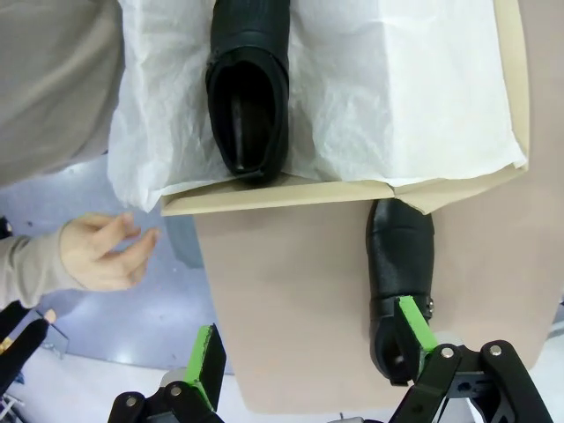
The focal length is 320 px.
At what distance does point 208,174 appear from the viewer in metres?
0.307

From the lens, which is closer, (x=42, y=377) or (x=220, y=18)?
(x=220, y=18)

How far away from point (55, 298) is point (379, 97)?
6.873ft

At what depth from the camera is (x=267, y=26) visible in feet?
0.814

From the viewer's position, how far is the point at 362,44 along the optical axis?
0.756ft

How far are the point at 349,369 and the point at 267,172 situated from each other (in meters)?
0.363

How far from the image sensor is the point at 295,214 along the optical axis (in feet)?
1.288

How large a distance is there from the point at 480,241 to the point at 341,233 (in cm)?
20.0

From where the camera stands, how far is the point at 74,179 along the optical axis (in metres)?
1.293

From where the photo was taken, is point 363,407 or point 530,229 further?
point 363,407

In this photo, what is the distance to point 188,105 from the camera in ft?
0.892

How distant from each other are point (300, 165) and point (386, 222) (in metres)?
0.121

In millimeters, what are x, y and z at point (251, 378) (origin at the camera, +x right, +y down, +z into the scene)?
(-63, 257, 506)

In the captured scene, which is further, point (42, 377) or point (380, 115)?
point (42, 377)

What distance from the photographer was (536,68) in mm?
290

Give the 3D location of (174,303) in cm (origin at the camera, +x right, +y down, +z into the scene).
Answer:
(-56.9, 37.0, 148.7)

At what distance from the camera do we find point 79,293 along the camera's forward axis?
1538 millimetres

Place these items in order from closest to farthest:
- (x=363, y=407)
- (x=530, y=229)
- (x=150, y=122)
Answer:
(x=150, y=122), (x=530, y=229), (x=363, y=407)

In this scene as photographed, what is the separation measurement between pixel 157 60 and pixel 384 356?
0.385m

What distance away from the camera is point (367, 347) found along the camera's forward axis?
0.464 meters

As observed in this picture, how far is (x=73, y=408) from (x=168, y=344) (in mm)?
960

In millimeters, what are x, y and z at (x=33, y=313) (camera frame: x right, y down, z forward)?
(-1702, 562, 1596)

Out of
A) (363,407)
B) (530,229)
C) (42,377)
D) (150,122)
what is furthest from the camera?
(42,377)
